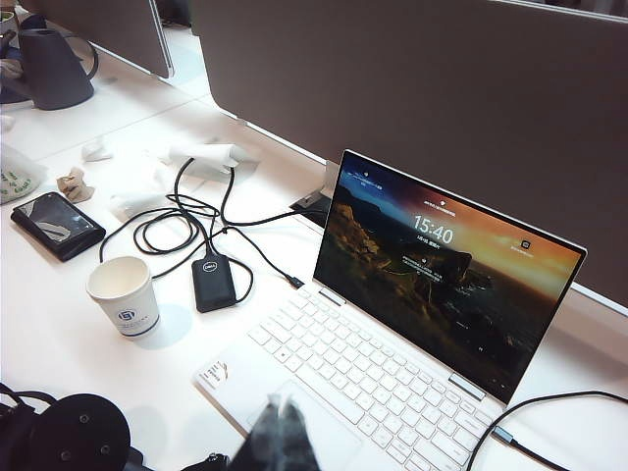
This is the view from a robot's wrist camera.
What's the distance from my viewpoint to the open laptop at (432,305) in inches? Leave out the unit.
20.9
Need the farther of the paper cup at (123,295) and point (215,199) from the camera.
point (215,199)
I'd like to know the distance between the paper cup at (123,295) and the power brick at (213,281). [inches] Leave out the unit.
5.3
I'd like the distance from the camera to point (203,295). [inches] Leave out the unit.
24.2
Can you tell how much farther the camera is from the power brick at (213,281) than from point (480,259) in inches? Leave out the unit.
6.1
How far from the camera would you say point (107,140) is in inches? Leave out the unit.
39.3
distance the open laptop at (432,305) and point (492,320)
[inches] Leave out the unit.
2.8
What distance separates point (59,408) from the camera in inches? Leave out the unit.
11.3
